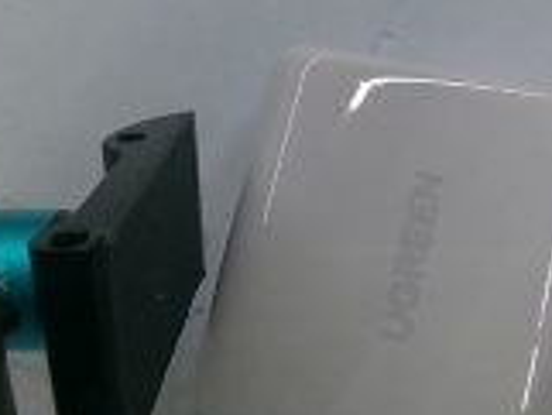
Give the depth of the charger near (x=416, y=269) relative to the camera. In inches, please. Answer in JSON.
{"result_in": 3.6}
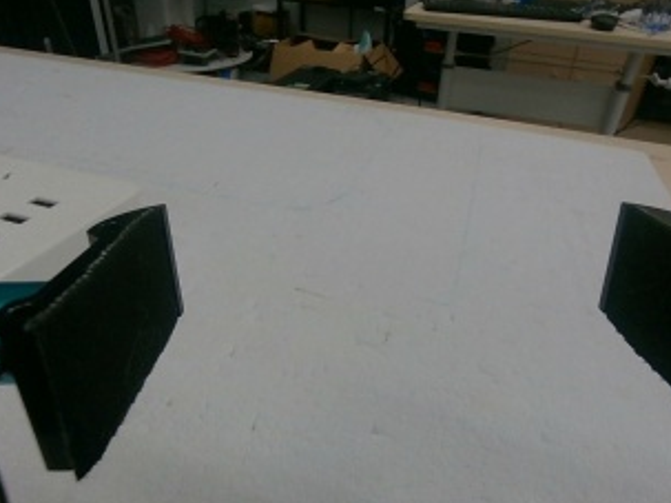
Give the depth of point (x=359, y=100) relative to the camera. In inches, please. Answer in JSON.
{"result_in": 17.8}
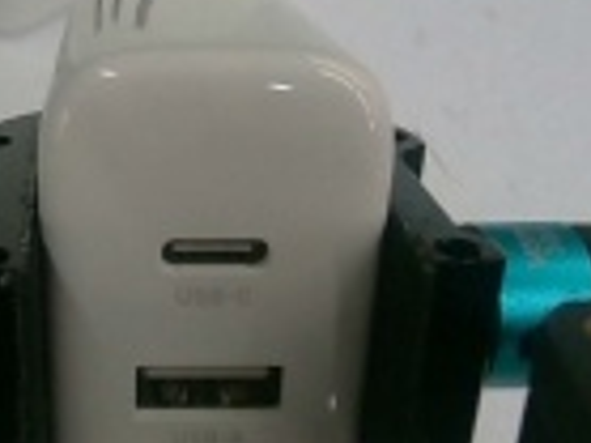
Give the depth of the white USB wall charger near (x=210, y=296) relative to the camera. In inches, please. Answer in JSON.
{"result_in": 3.5}
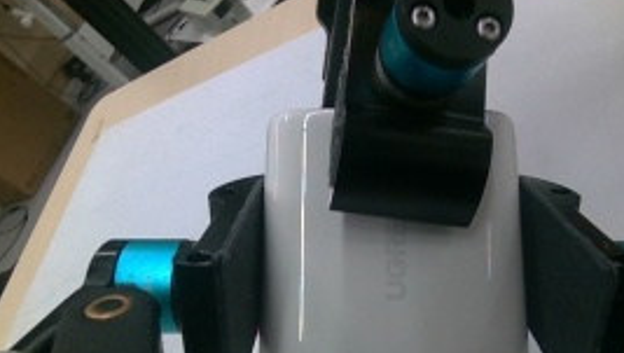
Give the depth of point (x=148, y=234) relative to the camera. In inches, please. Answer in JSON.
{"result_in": 15.8}
